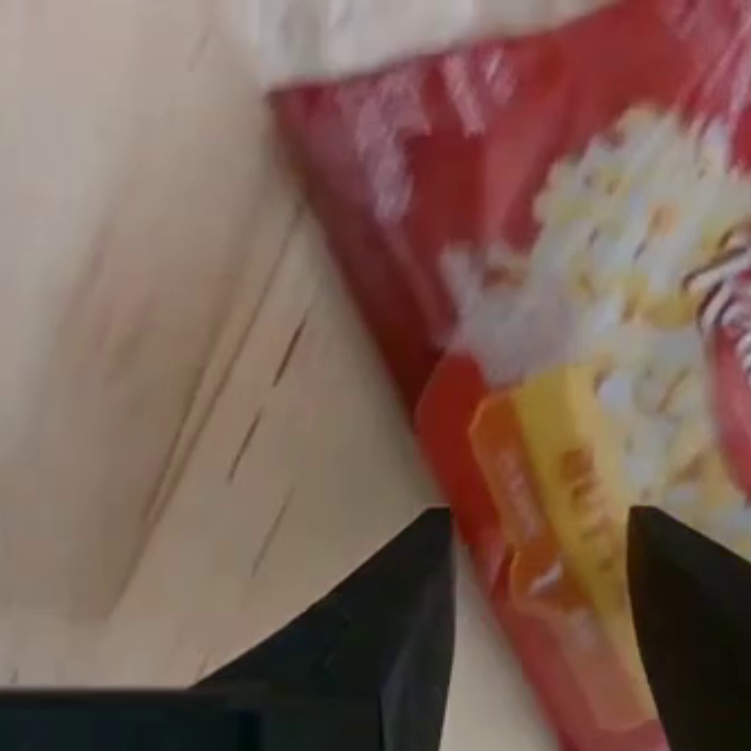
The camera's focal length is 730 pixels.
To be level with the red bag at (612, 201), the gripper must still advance 1.7 cm.
